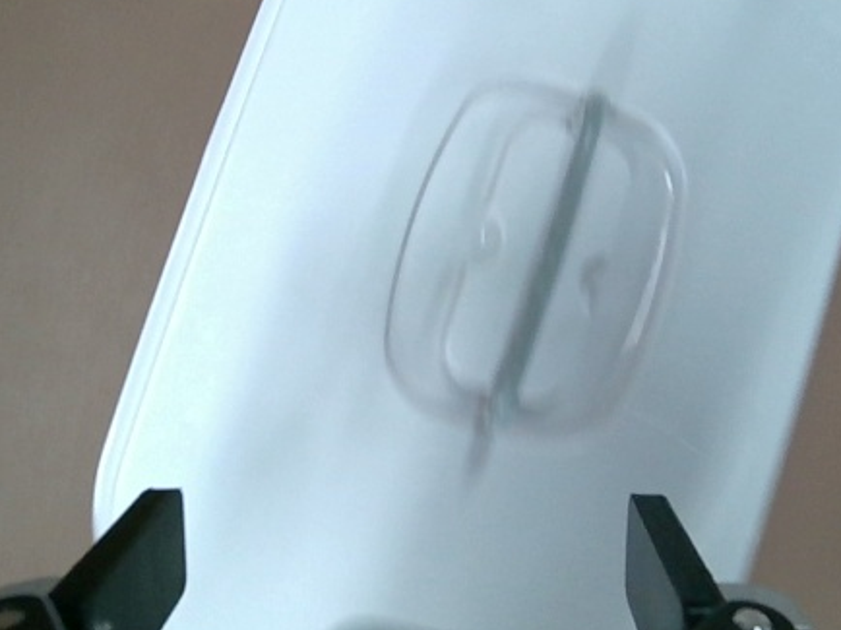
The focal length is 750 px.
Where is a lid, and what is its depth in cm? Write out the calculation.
Position in the image: (411, 45)
Edges: (198, 174), (805, 381)
Span in the image = √((805 − 198)² + (381 − 174)²) = 641 px
Real span ≈ 23.1 cm
Distance = focal length × real span / span in the image = 750 × 23.1 / 641 = 27.0 cm
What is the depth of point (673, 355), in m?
0.27
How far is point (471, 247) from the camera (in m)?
0.26
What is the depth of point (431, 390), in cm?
25.9
